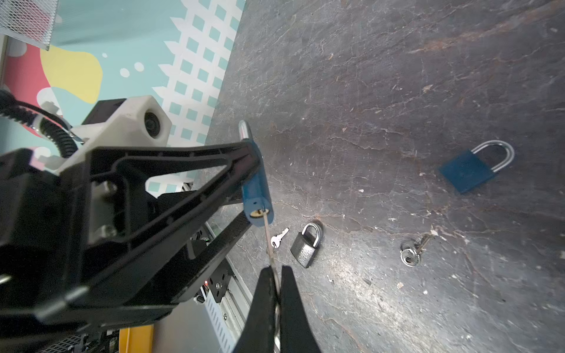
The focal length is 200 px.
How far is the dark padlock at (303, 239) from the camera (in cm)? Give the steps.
Physical size ≈ 3.1 cm
Edge pixels: (296, 236), (318, 247)
Apparent size = √((318 − 296)² + (247 − 236)²) = 25 px
Depth = focal length × physical size ÷ apparent size = 200 × 3.1 ÷ 25 = 24.8 cm
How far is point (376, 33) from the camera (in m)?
0.241
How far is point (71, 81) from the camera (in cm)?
46.1
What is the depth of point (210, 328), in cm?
39.7
